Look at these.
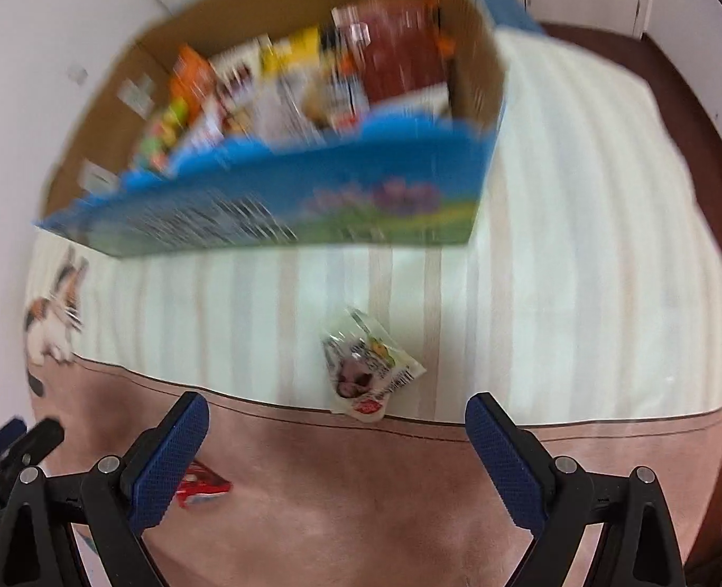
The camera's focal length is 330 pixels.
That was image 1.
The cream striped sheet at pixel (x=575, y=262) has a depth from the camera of 0.206 m.
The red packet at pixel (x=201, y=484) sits 0.249 m from the camera.
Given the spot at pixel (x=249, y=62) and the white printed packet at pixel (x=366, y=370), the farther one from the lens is the spot at pixel (x=249, y=62).
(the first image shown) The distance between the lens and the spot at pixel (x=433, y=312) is 0.228 m.
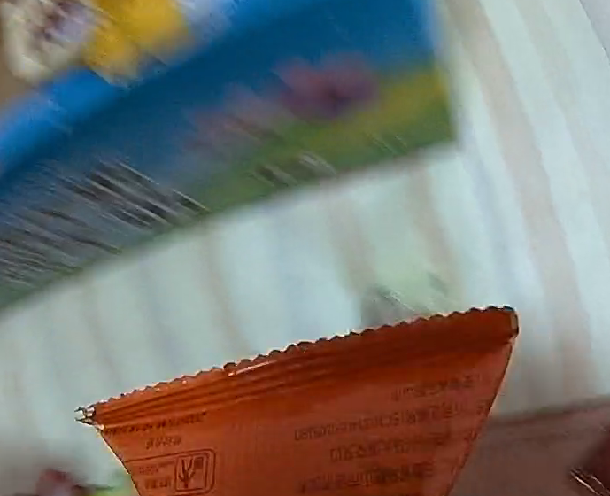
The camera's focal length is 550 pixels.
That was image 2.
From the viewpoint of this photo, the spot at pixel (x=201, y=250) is 0.275 m away.
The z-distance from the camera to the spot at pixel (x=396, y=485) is 0.076 m.
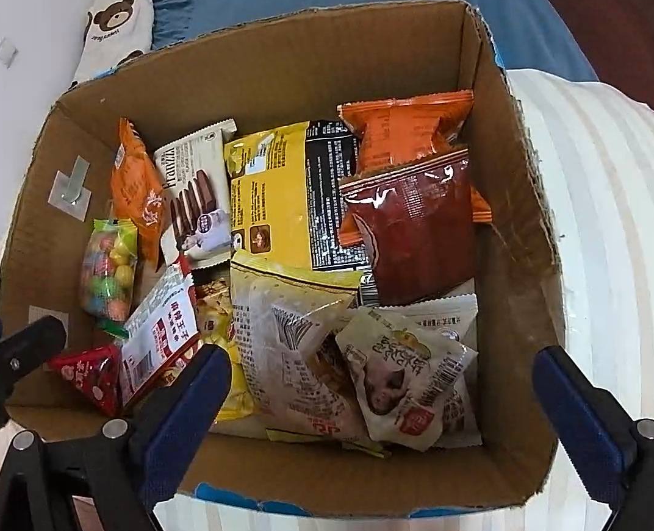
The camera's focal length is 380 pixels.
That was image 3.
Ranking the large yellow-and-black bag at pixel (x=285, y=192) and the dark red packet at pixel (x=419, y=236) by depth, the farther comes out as the large yellow-and-black bag.
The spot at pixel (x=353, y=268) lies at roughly 0.226 m from the camera.
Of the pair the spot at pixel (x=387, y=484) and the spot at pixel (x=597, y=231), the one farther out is the spot at pixel (x=597, y=231).
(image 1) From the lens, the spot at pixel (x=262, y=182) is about 0.148 m away.
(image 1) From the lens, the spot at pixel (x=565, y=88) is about 0.236 m away.
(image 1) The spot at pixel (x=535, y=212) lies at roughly 0.221 m from the camera.
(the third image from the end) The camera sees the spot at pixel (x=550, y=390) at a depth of 0.195 m.
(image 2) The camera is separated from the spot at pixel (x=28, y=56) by 0.327 m.
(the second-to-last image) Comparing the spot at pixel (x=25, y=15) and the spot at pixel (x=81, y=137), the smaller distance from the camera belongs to the spot at pixel (x=81, y=137).
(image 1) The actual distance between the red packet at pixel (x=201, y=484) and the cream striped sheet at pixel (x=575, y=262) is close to 0.380 m.
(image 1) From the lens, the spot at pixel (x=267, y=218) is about 0.194 m away.
